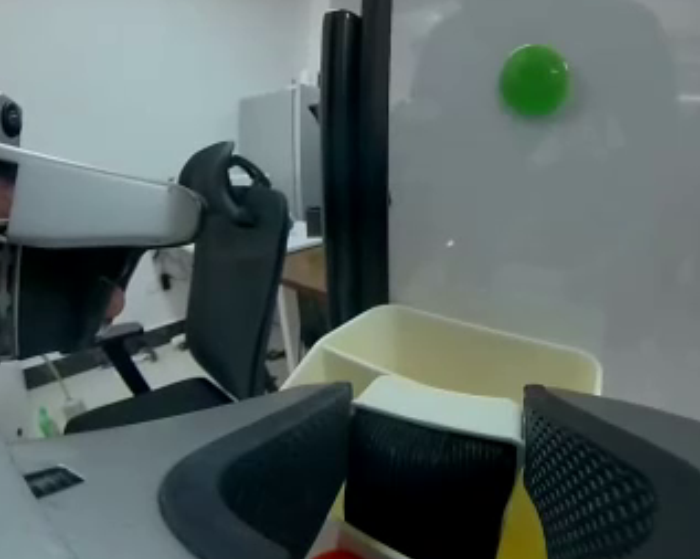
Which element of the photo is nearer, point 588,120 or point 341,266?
point 588,120

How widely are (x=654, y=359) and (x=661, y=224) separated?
0.062 metres

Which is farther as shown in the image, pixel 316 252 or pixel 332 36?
pixel 316 252

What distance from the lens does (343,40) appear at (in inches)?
6.18

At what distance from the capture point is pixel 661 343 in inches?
4.15

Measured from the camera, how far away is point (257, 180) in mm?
839

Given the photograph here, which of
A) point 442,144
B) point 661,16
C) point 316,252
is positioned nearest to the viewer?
point 661,16

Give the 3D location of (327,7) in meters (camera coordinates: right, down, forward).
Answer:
(-0.294, -2.086, 2.148)

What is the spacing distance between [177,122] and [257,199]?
181.9 cm

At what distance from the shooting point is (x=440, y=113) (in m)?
0.143

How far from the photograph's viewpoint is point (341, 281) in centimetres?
20.5

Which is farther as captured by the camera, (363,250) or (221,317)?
(221,317)

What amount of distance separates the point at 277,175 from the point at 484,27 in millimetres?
2195

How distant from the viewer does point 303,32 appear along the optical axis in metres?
2.295

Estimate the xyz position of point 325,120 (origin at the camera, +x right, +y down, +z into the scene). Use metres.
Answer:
(-0.017, -0.088, 0.177)

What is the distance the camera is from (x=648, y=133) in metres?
0.086

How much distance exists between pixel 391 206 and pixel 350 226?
0.028 meters

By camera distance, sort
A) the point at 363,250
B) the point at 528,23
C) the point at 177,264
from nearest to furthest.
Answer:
the point at 528,23 → the point at 363,250 → the point at 177,264

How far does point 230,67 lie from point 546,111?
8.522ft

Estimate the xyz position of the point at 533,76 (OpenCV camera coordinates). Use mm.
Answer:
(71, -82, 104)

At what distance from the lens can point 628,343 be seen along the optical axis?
0.116 meters

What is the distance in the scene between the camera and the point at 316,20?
89.66 inches

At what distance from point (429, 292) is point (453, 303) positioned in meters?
0.015
